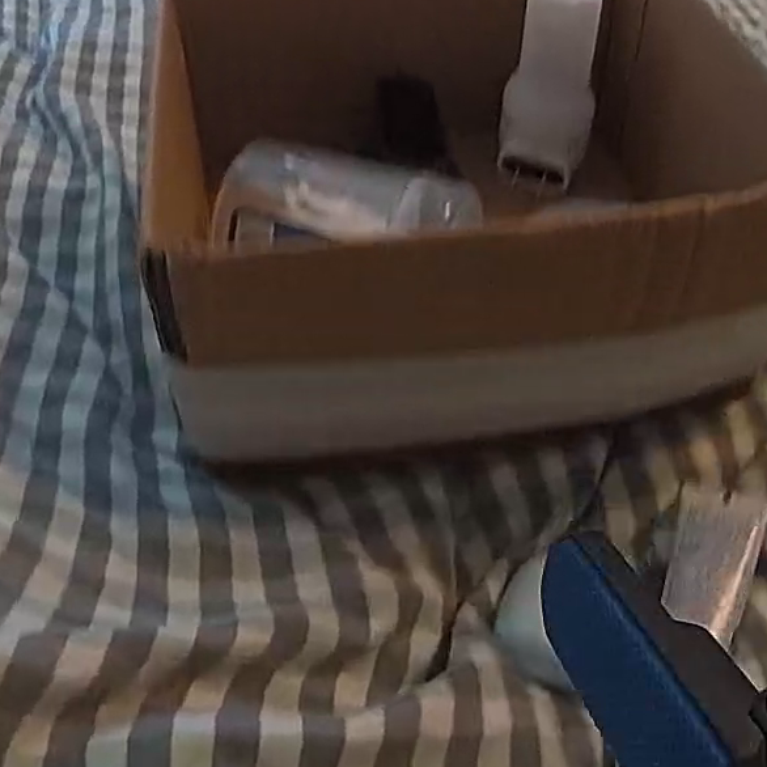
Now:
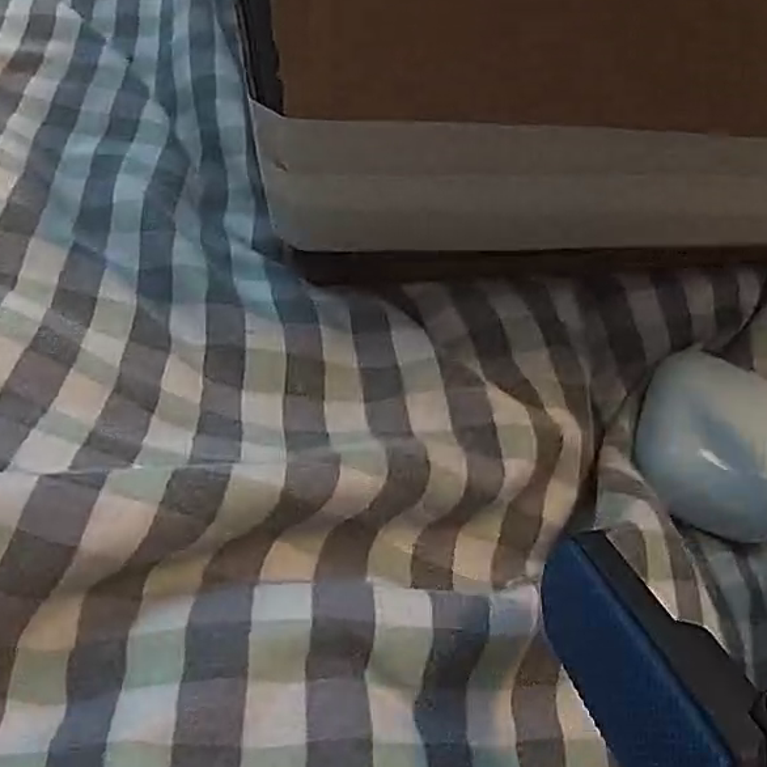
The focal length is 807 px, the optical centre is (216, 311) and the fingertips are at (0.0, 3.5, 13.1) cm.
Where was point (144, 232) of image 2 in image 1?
[87, 452]
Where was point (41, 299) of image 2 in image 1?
[11, 510]
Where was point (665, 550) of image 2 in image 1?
[501, 682]
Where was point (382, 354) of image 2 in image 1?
[277, 540]
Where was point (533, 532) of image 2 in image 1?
[402, 667]
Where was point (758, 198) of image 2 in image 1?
[598, 381]
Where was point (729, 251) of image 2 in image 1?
[576, 426]
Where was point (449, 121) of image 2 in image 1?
[314, 366]
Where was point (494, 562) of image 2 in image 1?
[369, 690]
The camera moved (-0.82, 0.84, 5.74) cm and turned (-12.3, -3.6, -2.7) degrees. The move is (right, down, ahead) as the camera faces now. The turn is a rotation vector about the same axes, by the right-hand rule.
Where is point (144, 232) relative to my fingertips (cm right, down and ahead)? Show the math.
Same point in image 1: (87, 452)
Lens distortion: too large to triangulate
Depth by eye ~ 20.7 cm
Right of the camera = (x - centre x) * depth / focal length = (144 - 216) * 20.7 / 807 = -1.8 cm
Down from the camera = (y - centre y) * depth / focal length = (232 - 311) * 20.7 / 807 = -2.0 cm
Offset = (right, down, depth) - fingertips = (-1.8, -2.0, 20.7) - (0.0, 3.5, 13.1) = (-1.8, -5.5, 7.6) cm
Would the fingertips close on that exact spot? no
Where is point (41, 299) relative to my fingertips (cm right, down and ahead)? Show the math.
Same point in image 1: (11, 510)
Lens distortion: too large to triangulate
Depth by eye ~ 17.8 cm
Right of the camera = (x - centre x) * depth / focal length = (41 - 216) * 17.8 / 807 = -3.9 cm
Down from the camera = (y - centre y) * depth / focal length = (299 - 311) * 17.8 / 807 = -0.3 cm
Offset = (right, down, depth) - fingertips = (-3.9, -0.3, 17.8) - (0.0, 3.5, 13.1) = (-3.9, -3.8, 4.7) cm
Would the fingertips close on that exact spot? no
